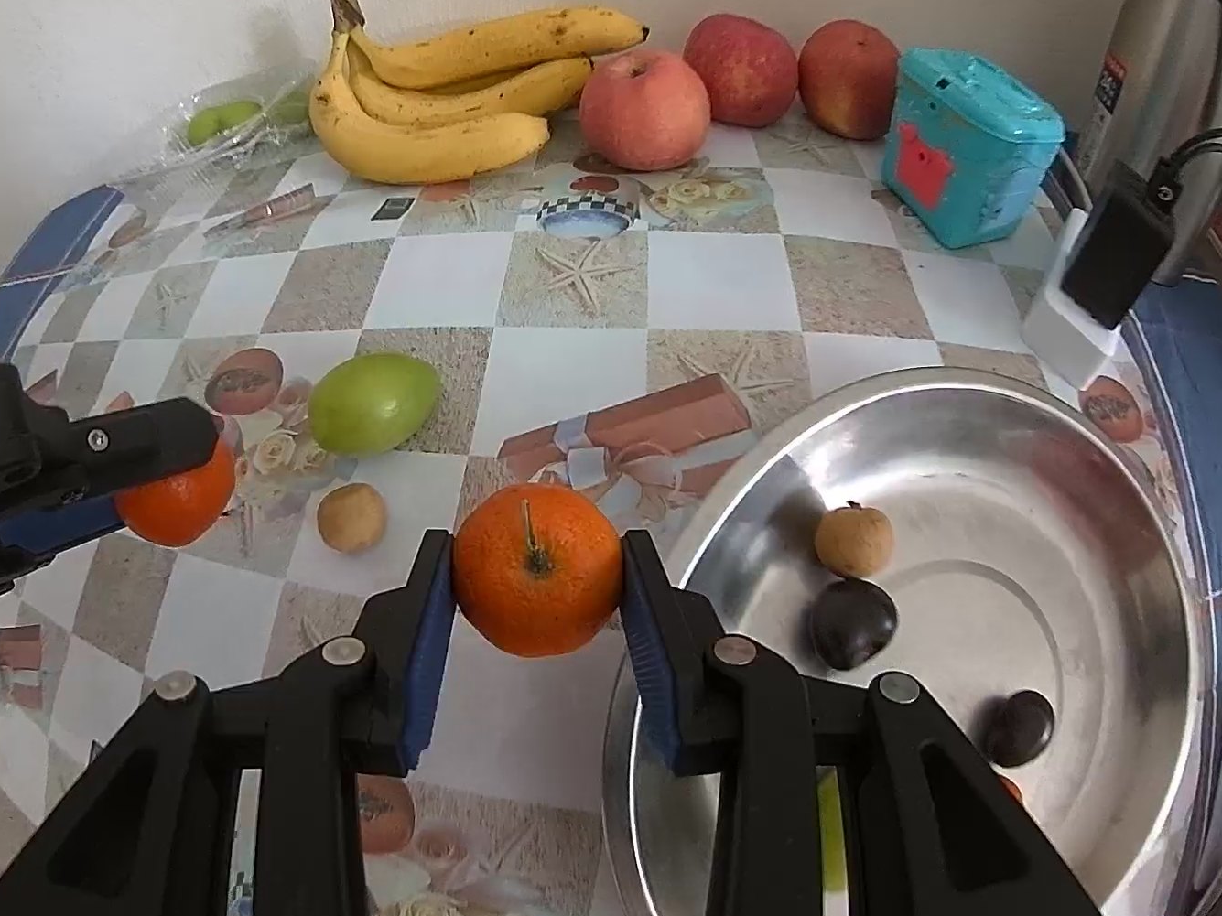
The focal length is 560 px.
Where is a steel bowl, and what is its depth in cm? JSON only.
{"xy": [993, 514], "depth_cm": 15.6}
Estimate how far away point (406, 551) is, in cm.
19.9
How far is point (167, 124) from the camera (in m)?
0.406
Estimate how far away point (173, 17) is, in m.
0.348
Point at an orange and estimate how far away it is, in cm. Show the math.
Position in the image: (535, 555)
Edge pixels: (452, 570), (621, 570)
Apparent span = 621 - 452 = 169 px
Real span ≈ 3.4 cm
Depth = focal length × real span / apparent span = 560 × 3.4 / 169 = 11.3 cm
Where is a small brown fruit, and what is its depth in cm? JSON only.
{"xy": [851, 539], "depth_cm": 15.1}
